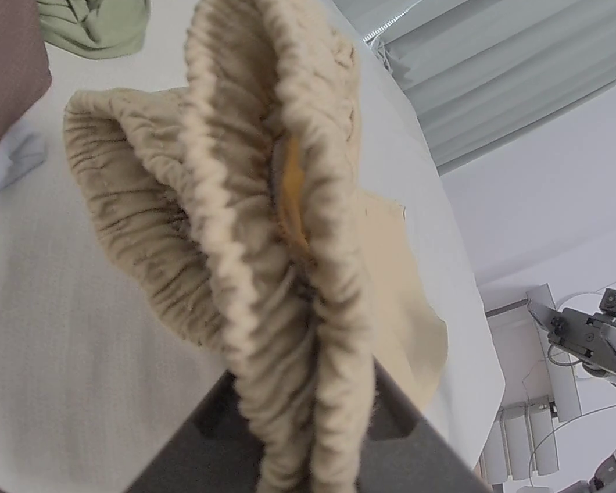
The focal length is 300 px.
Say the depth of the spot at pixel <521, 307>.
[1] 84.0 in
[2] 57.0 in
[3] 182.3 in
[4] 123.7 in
[1] 84.0 in
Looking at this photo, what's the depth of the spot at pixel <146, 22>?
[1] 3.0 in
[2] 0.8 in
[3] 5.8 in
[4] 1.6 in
[3] 5.8 in
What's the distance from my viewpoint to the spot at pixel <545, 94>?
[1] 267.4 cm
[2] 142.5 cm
[2] 142.5 cm
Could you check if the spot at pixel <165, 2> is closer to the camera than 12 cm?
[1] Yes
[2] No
[2] No
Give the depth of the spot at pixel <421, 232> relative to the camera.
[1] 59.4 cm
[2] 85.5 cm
[1] 59.4 cm
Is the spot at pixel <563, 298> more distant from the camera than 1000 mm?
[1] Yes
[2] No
[1] Yes
